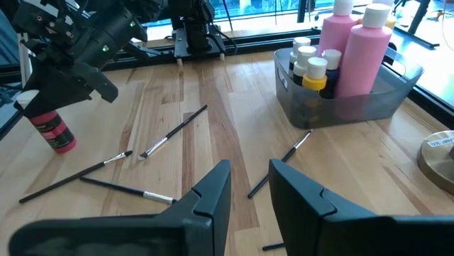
* **lateral correction for the small red bottle at <50, 124>:** left
* **the white cap at <331, 54> lateral displacement from the fingertips:** right by 5.3 in
* **the grey tray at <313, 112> left or right of hand:** right
* **sensor-to-white cap at <331, 54> distance:** 13.1 in
* **end effector to the grey tray axial:** 9.2 in
* **forward end effector travel left to the small red bottle at <50, 124>:** 8.4 in
